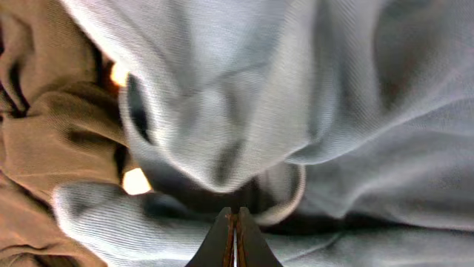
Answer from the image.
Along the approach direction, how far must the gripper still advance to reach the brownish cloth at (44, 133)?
5 centimeters
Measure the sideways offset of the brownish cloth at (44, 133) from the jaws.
Left 11 centimeters
